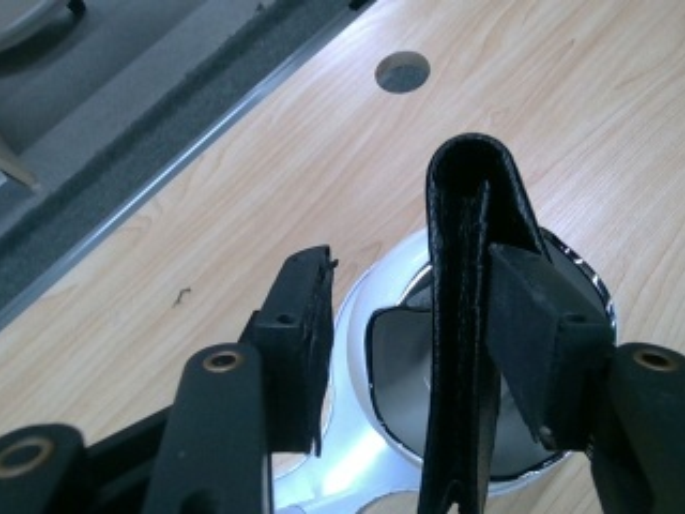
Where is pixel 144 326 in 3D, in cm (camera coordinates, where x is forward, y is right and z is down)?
(37.0, -15.4, 5.4)

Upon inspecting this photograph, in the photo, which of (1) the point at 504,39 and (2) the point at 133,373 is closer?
(2) the point at 133,373

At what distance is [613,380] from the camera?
0.07 meters

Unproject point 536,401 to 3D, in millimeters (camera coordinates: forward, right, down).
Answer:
(77, 33, 24)

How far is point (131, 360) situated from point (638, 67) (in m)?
0.46

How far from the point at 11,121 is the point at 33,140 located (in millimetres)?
122

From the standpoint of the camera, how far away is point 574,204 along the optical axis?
0.33 m

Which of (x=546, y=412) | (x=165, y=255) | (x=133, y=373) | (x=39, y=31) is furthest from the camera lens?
(x=39, y=31)

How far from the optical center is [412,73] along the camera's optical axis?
0.41 metres

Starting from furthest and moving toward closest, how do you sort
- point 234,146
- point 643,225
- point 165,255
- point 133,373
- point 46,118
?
point 46,118 > point 234,146 > point 165,255 > point 133,373 > point 643,225

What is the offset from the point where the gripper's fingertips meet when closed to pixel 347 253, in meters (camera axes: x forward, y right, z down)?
(0.243, -0.010, -0.010)

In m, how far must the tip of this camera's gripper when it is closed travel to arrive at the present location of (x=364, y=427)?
0.21

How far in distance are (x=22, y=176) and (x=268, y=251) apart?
1.17m

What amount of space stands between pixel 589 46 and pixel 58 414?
0.52 meters

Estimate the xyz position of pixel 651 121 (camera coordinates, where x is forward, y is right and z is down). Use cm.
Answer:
(34.2, 23.7, -10.4)

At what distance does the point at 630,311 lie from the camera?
0.29 metres

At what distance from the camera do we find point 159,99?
1.28m

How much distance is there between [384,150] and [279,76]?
949 mm

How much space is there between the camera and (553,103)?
367 millimetres

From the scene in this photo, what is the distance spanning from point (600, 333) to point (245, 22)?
146.4 centimetres

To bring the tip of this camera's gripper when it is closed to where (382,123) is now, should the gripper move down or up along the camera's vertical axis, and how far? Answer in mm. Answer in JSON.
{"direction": "up", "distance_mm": 122}

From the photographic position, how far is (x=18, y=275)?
1173mm

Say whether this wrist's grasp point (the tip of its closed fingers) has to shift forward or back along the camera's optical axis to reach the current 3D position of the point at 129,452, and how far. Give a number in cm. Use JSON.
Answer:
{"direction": "back", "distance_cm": 4.6}

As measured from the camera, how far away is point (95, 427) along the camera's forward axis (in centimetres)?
34.7

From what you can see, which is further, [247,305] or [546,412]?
[247,305]

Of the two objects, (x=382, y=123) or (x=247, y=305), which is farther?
(x=382, y=123)

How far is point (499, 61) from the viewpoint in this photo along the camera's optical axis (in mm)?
395
